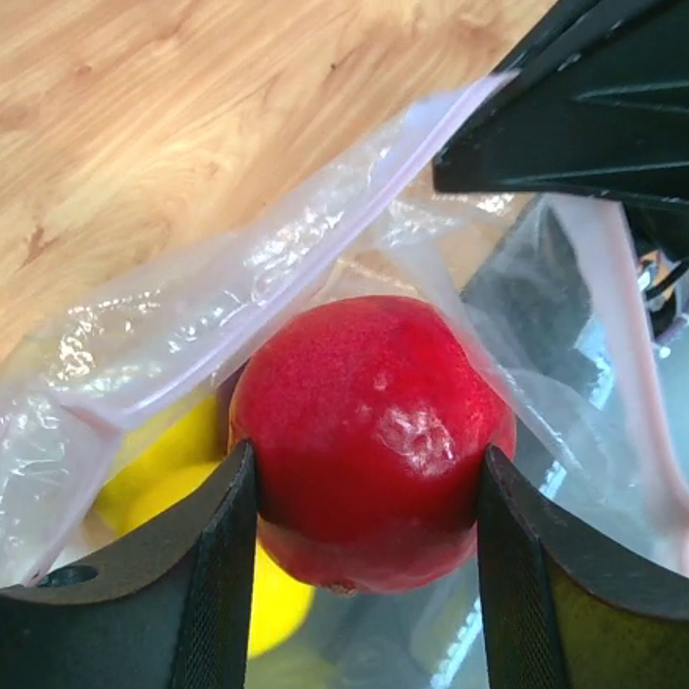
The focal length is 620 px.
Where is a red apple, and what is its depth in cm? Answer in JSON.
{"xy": [369, 416], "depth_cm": 12.9}
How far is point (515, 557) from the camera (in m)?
0.094
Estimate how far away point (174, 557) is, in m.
0.080
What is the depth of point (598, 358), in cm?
45.5
